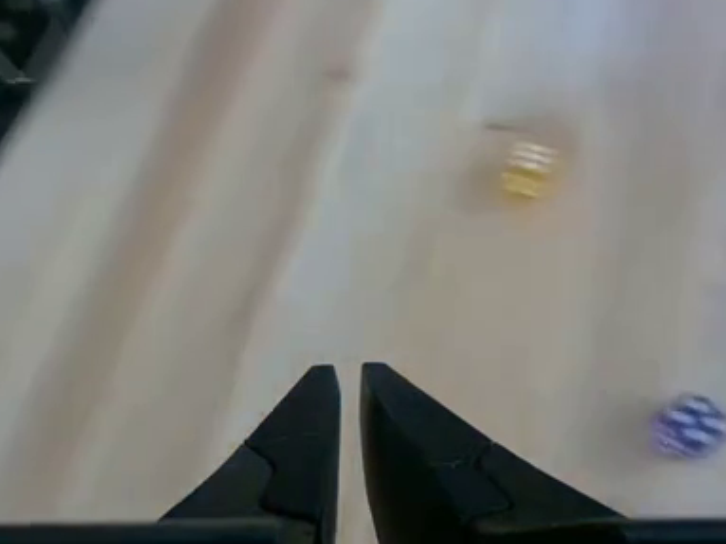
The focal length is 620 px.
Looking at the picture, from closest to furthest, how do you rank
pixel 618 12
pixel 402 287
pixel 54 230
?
pixel 402 287, pixel 54 230, pixel 618 12

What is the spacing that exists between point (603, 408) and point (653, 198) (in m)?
0.077

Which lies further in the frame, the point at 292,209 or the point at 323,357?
the point at 292,209

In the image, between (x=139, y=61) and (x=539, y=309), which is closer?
(x=539, y=309)

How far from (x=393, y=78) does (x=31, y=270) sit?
0.531 feet

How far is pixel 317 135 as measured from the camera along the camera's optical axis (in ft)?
0.804

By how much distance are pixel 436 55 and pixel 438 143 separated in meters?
0.045

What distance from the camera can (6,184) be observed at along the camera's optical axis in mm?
248

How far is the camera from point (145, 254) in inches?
8.90

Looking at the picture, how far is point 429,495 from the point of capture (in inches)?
2.82

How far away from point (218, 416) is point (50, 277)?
9.0 centimetres

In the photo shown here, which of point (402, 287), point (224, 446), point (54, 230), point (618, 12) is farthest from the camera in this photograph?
point (618, 12)

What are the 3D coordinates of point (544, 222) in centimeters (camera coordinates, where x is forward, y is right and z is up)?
(21.8, 6.1, 1.7)

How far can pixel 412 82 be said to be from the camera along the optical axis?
25.3 cm

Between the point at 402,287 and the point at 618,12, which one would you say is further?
the point at 618,12

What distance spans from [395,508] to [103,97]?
0.798 ft

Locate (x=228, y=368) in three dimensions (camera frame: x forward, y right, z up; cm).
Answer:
(20.2, -4.5, -3.2)

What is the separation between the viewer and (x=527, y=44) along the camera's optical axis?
257 millimetres

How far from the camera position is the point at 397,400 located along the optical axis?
91 millimetres

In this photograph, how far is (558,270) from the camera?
0.209 metres

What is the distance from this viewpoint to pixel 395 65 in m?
0.258

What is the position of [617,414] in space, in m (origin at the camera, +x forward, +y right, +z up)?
(0.186, 0.073, -0.041)

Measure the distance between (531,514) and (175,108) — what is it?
239mm
